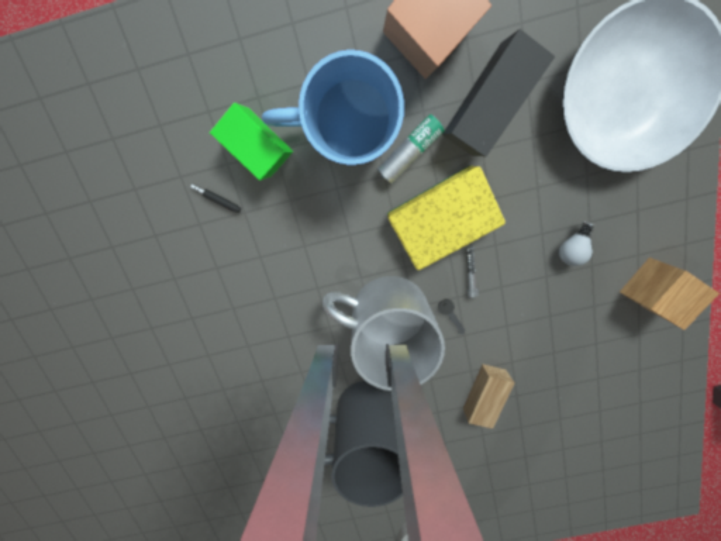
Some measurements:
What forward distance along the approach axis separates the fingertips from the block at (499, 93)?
Approximately 21.2 cm.

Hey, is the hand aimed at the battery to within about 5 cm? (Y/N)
N.

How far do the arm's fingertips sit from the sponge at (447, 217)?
Approximately 24.0 cm.

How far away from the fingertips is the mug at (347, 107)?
Approximately 27.5 cm.

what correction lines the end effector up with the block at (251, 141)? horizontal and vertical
Left by 9.6 cm; up by 8.6 cm.

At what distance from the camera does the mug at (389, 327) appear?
Approximately 42.1 cm.

